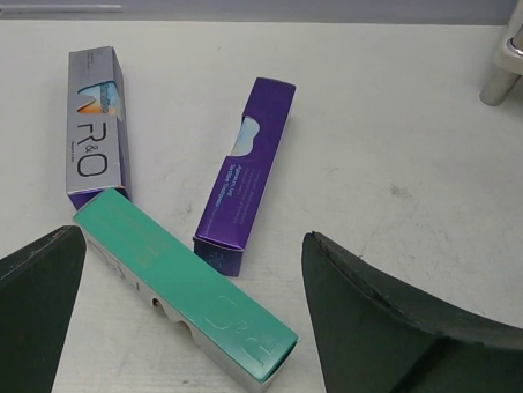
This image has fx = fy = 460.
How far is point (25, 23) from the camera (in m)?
0.57
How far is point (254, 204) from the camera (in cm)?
35.2
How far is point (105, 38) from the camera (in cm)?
55.3
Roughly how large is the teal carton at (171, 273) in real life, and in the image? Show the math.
True size ≈ 18.4 cm
Edges: (89, 202), (279, 368)
Size in pixels = sqrt((279 - 89)^2 + (368 - 202)^2) = 252 px
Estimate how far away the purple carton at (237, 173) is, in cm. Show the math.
True size ≈ 3.7 cm
Edges: (221, 168), (265, 182)
Size in pixels = sqrt((265 - 221)^2 + (182 - 168)^2) = 46 px
Distance = focal length * true size / size in pixels = 460 * 3.7 / 46 = 37.0 cm
